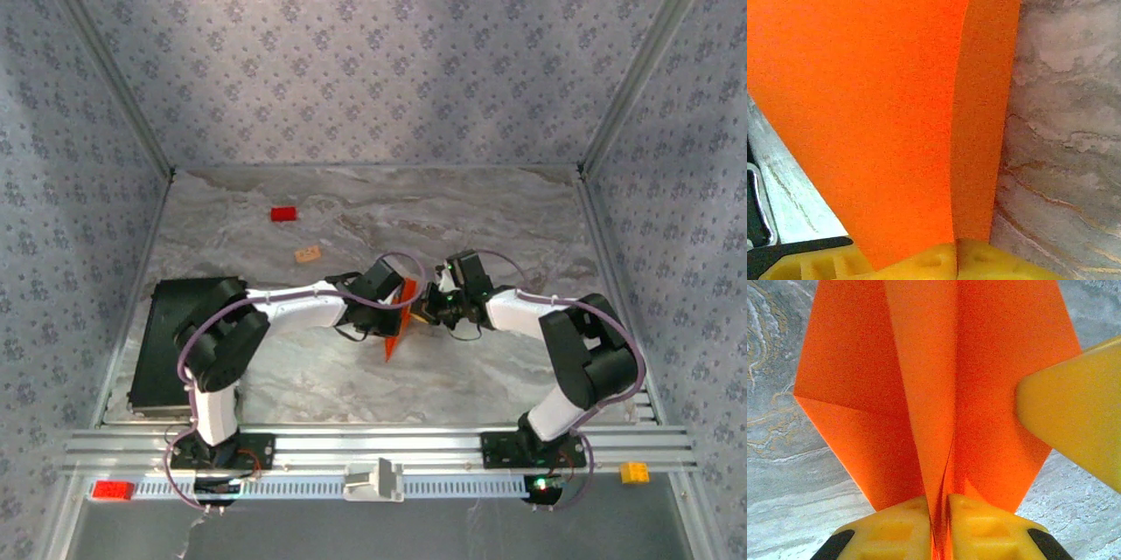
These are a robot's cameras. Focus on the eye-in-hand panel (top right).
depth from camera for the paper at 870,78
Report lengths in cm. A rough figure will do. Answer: 11 cm
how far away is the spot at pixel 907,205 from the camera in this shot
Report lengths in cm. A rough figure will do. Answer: 12 cm
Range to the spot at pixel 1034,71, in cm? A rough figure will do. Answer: 10 cm
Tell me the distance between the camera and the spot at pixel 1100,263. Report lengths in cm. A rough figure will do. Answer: 10 cm
